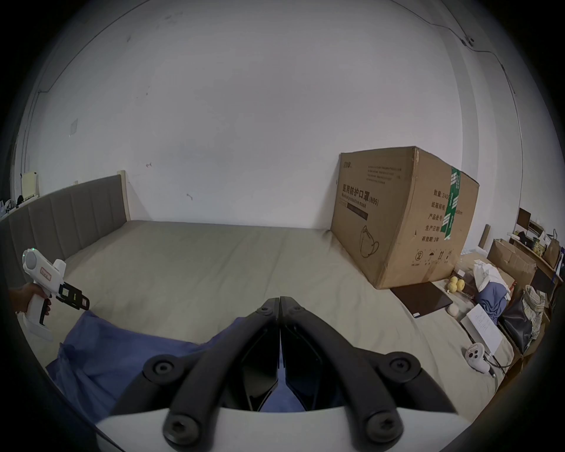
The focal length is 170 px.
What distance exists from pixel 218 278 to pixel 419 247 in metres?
0.705

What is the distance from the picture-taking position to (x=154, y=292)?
389 millimetres

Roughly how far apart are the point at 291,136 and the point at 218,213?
2.104ft

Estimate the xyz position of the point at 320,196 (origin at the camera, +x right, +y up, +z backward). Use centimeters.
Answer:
(23.4, 18.7, -100.9)

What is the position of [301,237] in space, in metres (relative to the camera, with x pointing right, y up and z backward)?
(0.102, -0.061, -0.895)

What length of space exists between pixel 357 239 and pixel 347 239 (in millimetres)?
100

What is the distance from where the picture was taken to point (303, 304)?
0.443m

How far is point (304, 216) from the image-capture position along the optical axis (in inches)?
41.27

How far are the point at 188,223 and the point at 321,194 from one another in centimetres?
86.0

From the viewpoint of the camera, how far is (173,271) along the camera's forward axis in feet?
1.662

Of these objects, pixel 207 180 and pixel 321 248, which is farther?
pixel 207 180

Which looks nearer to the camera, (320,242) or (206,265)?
(206,265)

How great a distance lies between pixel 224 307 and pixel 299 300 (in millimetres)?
216

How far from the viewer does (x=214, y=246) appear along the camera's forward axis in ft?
2.358

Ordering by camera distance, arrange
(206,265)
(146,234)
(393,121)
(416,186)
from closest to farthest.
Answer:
(416,186) → (206,265) → (146,234) → (393,121)

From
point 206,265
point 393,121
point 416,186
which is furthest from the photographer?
point 393,121

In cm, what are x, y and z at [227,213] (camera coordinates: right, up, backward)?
(-34.2, 8.1, -100.4)

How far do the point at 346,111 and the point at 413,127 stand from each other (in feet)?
1.935

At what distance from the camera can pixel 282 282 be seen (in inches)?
20.84

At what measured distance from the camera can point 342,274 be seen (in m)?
0.599

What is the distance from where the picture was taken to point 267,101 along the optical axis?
0.786 meters

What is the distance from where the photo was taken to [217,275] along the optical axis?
52.7 centimetres

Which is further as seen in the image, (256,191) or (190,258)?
(256,191)
